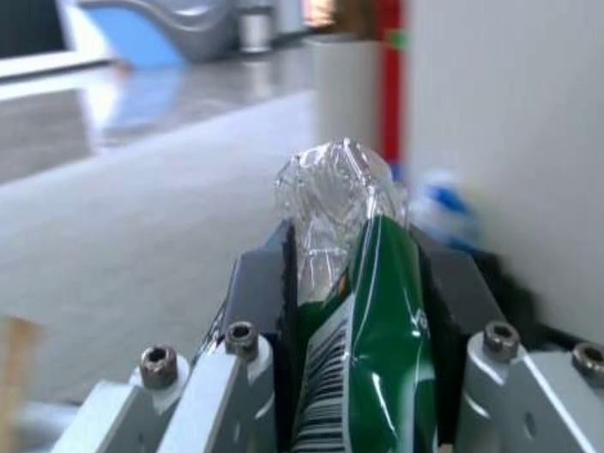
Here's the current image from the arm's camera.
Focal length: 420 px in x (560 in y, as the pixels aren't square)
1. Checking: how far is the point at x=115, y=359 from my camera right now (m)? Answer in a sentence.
Relative to the camera, the point at x=115, y=359 sits at a depth of 1.02 metres.
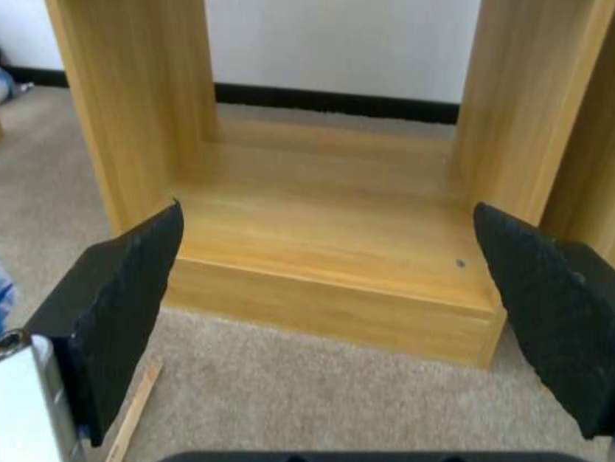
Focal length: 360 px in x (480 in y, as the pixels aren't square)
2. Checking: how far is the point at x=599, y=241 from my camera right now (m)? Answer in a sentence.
Relative to the camera, the point at x=599, y=241 sits at a depth of 0.41 metres.
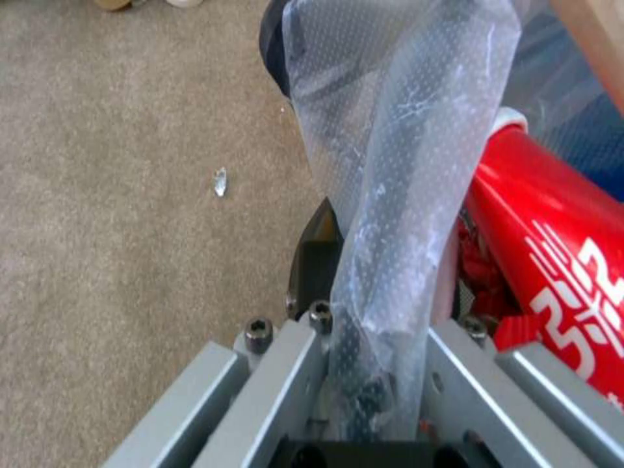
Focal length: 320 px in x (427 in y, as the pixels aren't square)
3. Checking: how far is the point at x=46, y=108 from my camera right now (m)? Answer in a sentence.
Relative to the camera, the point at x=46, y=108 sits at a depth of 0.51 metres.
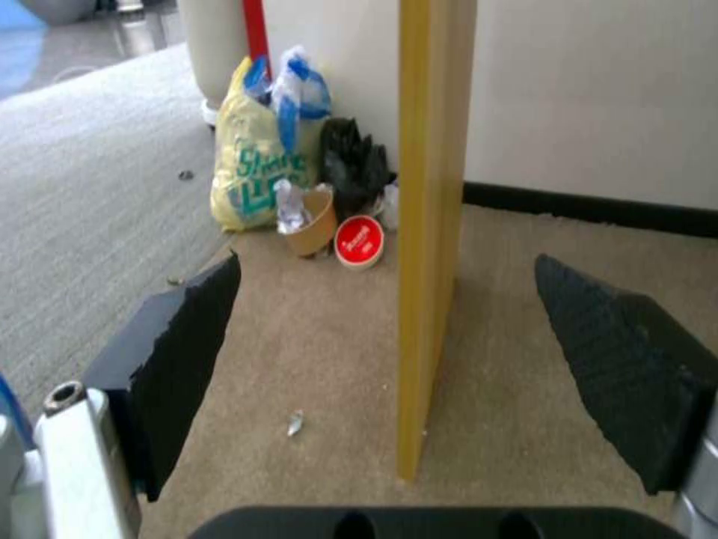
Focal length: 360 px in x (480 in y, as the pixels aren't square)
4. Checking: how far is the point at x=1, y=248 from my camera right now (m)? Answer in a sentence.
Relative to the camera, the point at x=1, y=248 sits at a depth of 1.00 metres.
